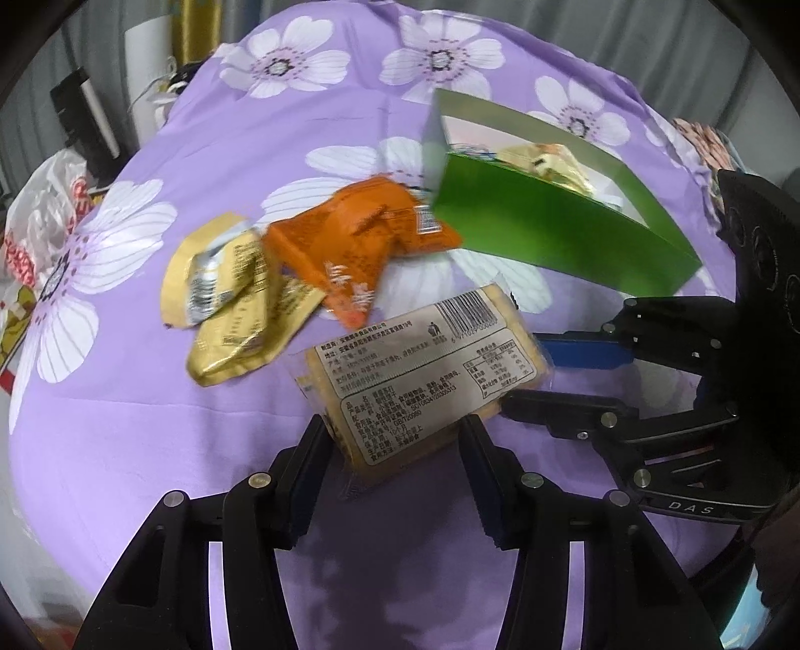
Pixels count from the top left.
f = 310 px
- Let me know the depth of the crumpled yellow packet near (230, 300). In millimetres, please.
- 120 mm.
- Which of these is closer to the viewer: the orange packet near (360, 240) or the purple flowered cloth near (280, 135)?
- The orange packet.
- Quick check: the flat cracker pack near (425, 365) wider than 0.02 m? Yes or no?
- Yes.
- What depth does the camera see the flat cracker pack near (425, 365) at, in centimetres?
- 11.9 cm.
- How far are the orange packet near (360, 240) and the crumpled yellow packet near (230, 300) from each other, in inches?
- 2.6 in.
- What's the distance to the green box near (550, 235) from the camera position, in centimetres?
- 18.9 cm.
